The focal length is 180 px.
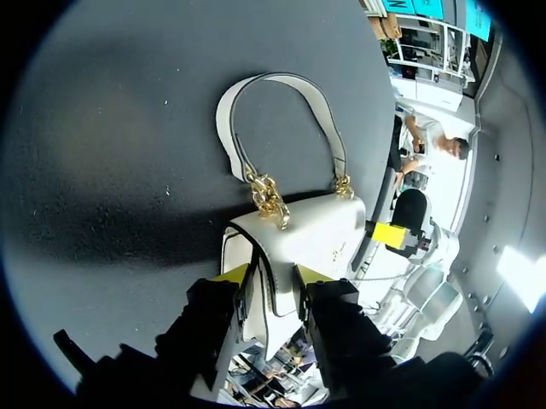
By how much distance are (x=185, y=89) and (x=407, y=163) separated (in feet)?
5.477

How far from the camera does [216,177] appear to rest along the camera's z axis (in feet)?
0.358

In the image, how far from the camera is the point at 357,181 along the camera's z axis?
33.2cm

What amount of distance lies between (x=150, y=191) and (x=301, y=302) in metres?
0.101

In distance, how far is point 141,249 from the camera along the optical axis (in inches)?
3.28

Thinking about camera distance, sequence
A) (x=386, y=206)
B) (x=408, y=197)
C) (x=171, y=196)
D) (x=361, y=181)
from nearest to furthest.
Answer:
1. (x=171, y=196)
2. (x=408, y=197)
3. (x=361, y=181)
4. (x=386, y=206)

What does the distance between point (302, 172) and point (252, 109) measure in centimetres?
8.5

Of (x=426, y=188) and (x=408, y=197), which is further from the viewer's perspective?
(x=426, y=188)

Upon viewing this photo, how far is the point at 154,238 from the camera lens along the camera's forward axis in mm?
89

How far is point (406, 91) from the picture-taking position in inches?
103.66

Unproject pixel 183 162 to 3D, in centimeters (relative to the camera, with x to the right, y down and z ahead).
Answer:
(-4.9, -2.2, 9.0)

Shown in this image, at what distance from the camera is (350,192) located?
0.732 ft

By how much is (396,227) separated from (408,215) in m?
0.089

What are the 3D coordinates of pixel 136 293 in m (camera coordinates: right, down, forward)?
(-0.092, 0.062, 0.085)

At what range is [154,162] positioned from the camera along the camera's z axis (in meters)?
0.077

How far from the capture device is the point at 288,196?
172 mm

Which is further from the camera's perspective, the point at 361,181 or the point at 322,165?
the point at 361,181

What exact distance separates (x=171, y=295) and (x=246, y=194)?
0.097m

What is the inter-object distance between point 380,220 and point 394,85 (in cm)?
375.9

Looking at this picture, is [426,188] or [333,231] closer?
[333,231]

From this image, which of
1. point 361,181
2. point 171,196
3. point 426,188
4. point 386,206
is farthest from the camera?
point 426,188

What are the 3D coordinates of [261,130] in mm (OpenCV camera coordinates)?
(-8, -51, 122)

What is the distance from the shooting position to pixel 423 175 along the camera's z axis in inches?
125.74
